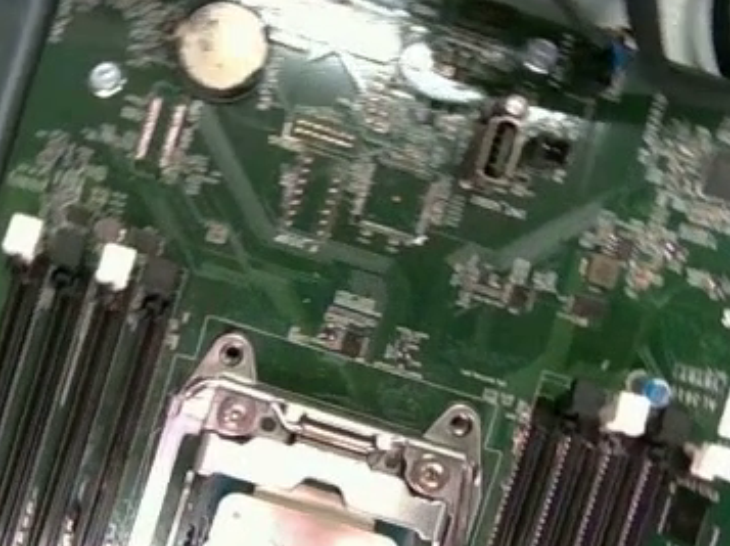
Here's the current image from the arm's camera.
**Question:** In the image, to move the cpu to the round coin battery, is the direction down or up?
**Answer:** up

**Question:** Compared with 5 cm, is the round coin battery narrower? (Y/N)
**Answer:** Y.

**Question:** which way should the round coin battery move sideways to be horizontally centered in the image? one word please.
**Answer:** right

